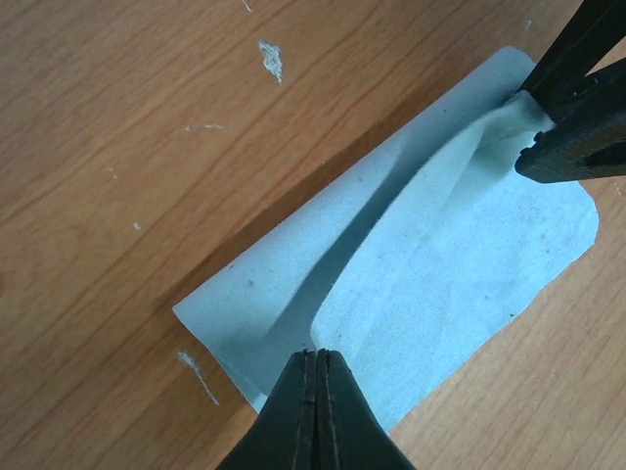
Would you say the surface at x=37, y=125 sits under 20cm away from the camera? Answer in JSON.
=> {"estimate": true}
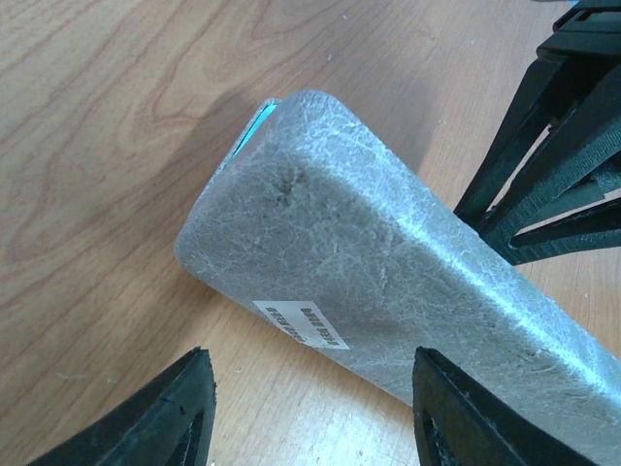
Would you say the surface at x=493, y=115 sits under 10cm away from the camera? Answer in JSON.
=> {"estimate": false}
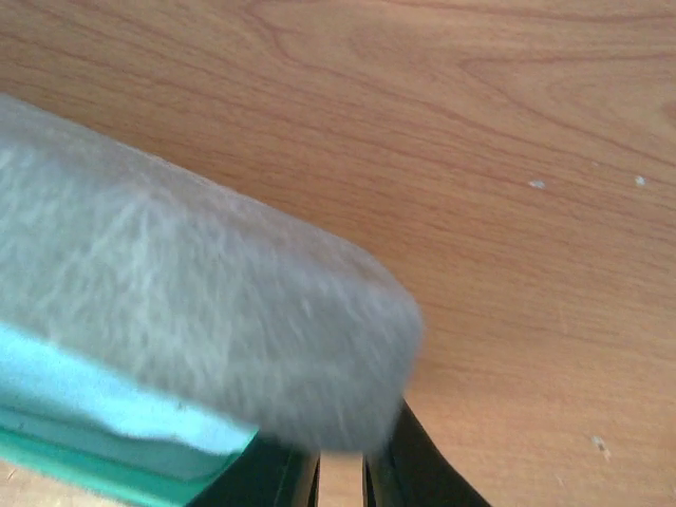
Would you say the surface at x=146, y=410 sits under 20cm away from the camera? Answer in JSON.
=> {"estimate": true}
